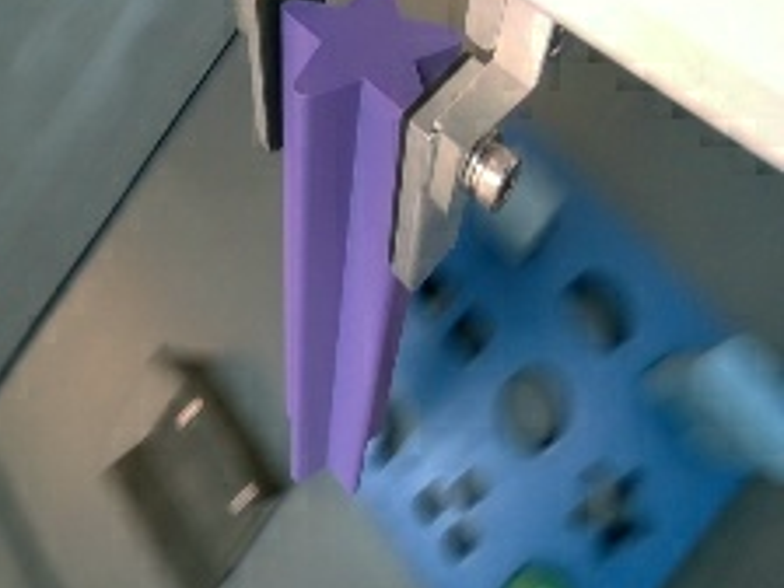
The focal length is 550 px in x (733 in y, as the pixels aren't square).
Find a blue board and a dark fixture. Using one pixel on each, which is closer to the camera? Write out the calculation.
Blue board: at (586, 418), depth ≈ 35.8 cm
Dark fixture: at (197, 470), depth ≈ 47.7 cm
Comparison: 35.8 < 47.7
Closer to the camera: blue board
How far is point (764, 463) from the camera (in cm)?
26.2
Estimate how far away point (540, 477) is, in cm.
36.1
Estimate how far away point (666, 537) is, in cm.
33.7
